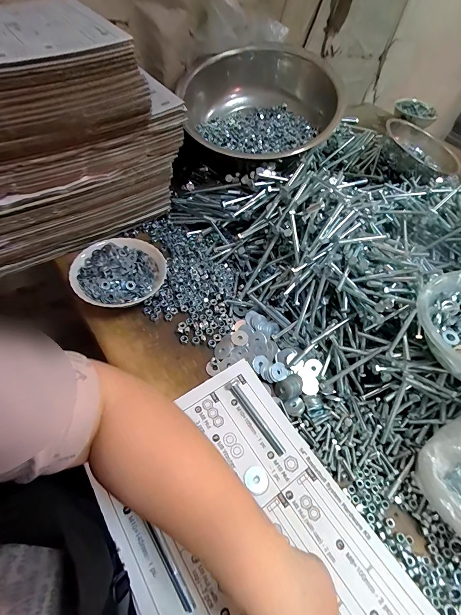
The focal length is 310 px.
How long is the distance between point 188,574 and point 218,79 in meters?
0.904

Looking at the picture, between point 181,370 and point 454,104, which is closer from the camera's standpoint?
point 181,370

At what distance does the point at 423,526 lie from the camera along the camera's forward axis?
364 millimetres

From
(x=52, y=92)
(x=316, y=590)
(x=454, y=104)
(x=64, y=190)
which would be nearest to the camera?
(x=316, y=590)

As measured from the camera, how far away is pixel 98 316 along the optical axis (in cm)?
49.8

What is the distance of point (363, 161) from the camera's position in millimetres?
833

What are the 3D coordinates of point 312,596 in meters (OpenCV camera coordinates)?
(0.060, 0.212, 0.225)

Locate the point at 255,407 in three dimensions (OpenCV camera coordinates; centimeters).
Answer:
(3.5, 13.6, 42.1)

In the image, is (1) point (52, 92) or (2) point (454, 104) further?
(2) point (454, 104)

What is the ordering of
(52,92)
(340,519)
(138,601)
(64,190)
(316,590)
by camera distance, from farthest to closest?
(64,190)
(52,92)
(340,519)
(138,601)
(316,590)

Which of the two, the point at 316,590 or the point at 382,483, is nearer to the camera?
the point at 316,590

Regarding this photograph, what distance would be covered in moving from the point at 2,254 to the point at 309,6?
0.964 metres

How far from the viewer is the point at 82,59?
1.261ft

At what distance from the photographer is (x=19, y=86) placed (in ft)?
1.194

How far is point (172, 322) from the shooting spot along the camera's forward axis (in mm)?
510

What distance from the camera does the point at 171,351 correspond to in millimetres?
476

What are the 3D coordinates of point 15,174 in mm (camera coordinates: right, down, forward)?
(-303, -187, 433)

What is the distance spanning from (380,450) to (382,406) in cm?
5.7

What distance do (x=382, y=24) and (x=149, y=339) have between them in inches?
49.70

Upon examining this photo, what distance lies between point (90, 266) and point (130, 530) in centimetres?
37.0

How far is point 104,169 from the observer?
19.94 inches

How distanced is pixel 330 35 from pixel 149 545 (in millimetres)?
1270

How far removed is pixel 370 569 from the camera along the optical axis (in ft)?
1.065
